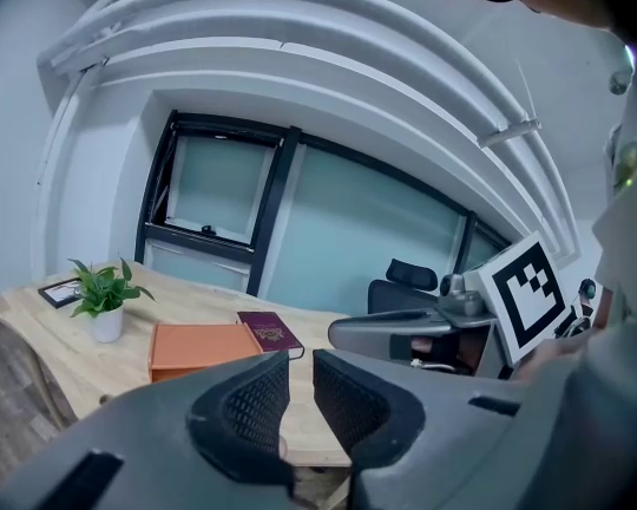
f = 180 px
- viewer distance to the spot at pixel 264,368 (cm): 7.9
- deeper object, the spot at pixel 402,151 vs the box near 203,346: spot at pixel 402,151
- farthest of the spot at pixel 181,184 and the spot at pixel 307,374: spot at pixel 181,184
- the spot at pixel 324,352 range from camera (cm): 10.1
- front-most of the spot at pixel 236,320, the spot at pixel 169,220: spot at pixel 236,320
